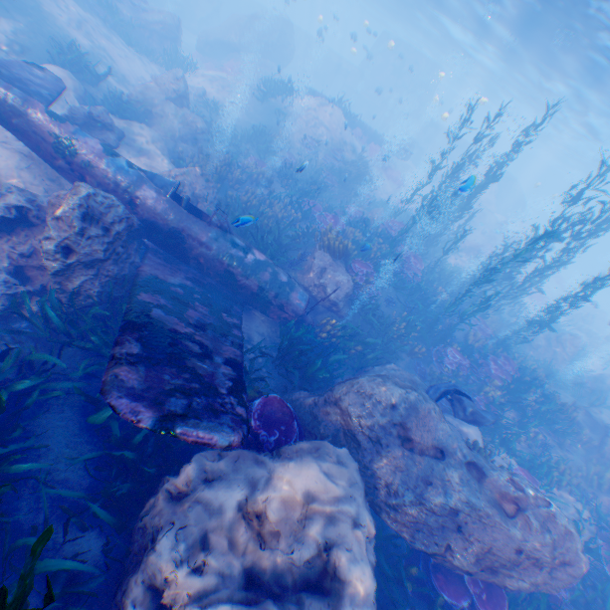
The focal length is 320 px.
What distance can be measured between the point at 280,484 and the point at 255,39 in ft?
112

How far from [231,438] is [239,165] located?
1336 centimetres

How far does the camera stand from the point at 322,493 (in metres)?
4.66

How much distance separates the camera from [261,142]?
1850 centimetres

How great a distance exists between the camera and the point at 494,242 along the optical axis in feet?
97.7

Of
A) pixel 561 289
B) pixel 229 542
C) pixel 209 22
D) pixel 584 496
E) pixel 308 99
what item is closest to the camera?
pixel 229 542

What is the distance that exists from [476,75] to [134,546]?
54097 mm

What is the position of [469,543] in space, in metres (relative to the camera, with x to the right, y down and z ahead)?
(3.18, 4.64, 6.21)

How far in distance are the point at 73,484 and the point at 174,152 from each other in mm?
13006

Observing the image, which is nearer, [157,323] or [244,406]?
[244,406]

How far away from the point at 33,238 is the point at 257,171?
419 inches

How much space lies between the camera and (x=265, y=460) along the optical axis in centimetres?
510

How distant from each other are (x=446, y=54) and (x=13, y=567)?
5563 centimetres

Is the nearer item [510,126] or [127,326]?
[127,326]

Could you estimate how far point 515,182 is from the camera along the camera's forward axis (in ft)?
136

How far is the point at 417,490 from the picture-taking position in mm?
6368

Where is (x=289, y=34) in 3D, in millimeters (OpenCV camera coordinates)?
(-1571, -26183, 31000)

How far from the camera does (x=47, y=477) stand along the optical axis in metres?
4.34

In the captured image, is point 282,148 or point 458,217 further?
point 282,148

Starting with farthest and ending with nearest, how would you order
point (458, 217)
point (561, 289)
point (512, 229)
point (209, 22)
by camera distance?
1. point (561, 289)
2. point (209, 22)
3. point (512, 229)
4. point (458, 217)

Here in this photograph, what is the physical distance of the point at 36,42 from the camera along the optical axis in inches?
471

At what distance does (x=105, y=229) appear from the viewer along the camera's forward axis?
6.15 metres

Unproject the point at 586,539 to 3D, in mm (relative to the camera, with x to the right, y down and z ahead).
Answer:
(8019, 6697, 9171)
